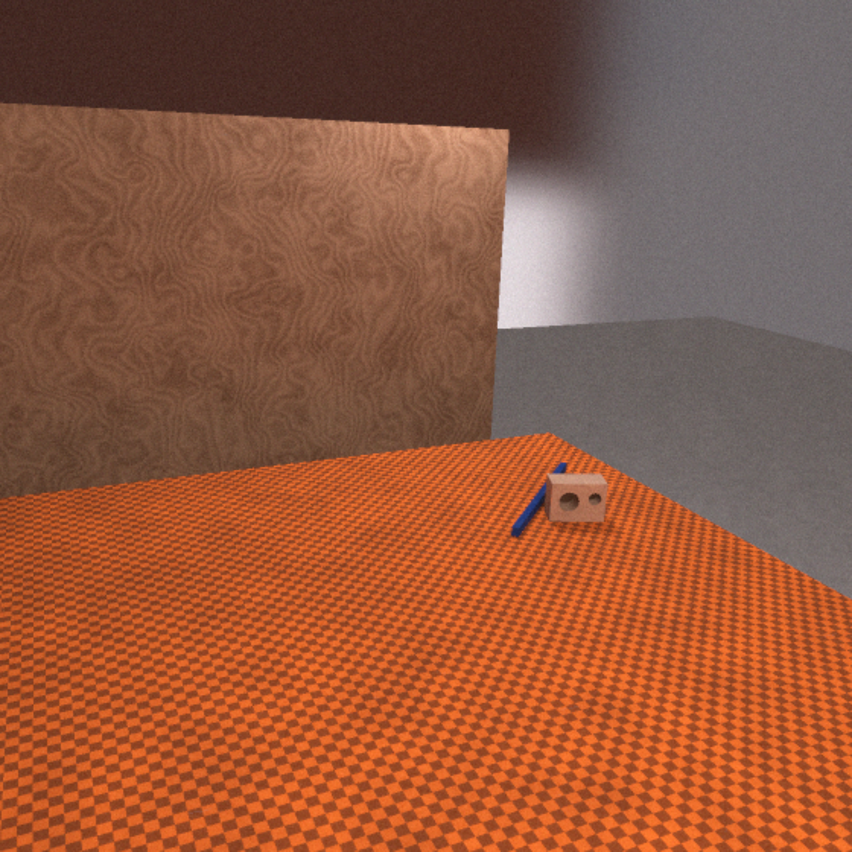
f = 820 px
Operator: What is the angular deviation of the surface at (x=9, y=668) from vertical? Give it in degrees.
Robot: About 90°.
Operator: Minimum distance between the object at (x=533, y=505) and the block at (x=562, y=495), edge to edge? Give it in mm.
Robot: About 7 millimetres.
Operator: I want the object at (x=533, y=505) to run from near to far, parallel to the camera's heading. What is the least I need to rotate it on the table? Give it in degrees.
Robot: About 22°.
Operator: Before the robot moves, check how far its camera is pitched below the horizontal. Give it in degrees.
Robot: About 18°.
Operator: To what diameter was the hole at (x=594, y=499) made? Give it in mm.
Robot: About 16 millimetres.
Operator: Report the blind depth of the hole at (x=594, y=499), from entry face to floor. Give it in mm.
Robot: About 17 millimetres.
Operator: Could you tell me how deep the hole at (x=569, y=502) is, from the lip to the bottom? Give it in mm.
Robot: About 26 millimetres.
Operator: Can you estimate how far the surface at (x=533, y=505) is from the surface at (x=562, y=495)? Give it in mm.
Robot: About 44 millimetres.
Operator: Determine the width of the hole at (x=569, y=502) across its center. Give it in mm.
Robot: About 25 millimetres.
